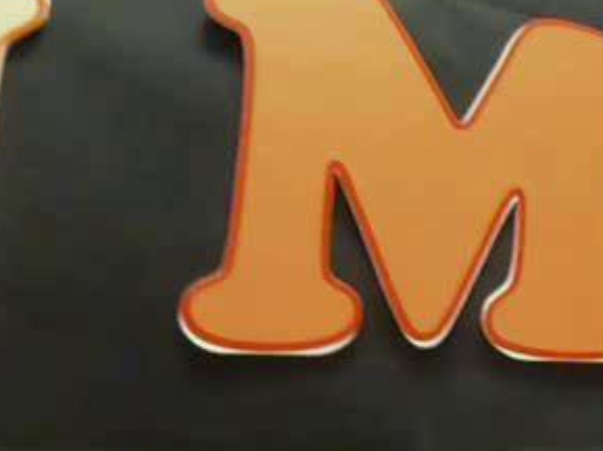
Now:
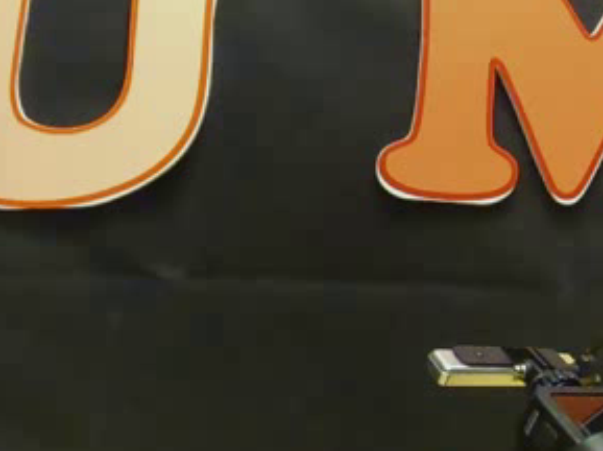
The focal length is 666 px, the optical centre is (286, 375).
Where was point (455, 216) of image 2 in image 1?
[283, 369]
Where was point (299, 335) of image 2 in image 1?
out of view
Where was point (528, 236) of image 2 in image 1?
[379, 389]
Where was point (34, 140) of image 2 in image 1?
out of view
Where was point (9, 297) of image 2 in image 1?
out of view
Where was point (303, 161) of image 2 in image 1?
[90, 302]
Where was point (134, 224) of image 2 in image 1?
out of view
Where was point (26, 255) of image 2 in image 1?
out of view
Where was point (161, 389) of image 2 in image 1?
out of view
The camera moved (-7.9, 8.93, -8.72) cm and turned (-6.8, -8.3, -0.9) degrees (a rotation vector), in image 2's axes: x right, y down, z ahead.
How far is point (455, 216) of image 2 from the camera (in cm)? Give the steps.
Same point in image 1: (283, 369)
Lens distortion: too large to triangulate
Estimated depth ≈ 52.3 cm
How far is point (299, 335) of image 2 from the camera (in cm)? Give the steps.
Same point in image 1: out of view, so can't triangulate
Estimated depth ≈ 54.2 cm
